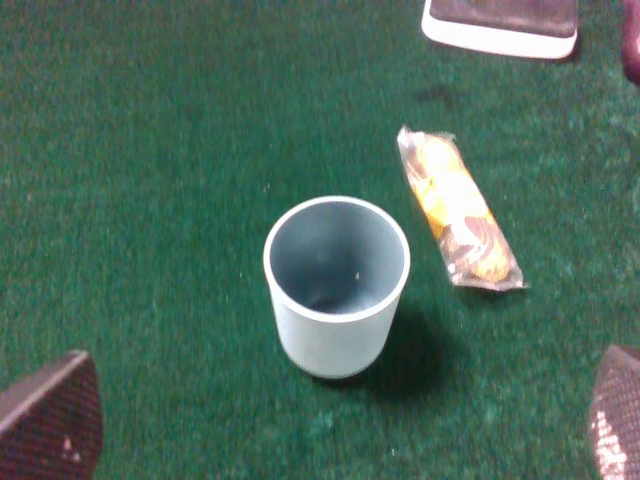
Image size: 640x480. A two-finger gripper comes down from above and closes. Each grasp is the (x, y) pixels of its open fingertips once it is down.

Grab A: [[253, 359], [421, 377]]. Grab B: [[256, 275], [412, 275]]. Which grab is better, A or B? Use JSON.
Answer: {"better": "B", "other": "slips"}

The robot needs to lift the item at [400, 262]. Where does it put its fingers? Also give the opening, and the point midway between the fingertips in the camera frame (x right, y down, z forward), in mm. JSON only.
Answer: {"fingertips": [[251, 274], [419, 287]], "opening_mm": 90, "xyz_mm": [5, 20, 324]}

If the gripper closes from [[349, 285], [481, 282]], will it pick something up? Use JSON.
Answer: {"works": false, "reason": "finger_hits_object"}

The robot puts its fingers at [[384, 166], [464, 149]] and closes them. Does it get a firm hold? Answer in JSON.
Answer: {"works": false, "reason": "off_balance"}

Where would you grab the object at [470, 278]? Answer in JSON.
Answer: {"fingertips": [[404, 221], [489, 205]]}

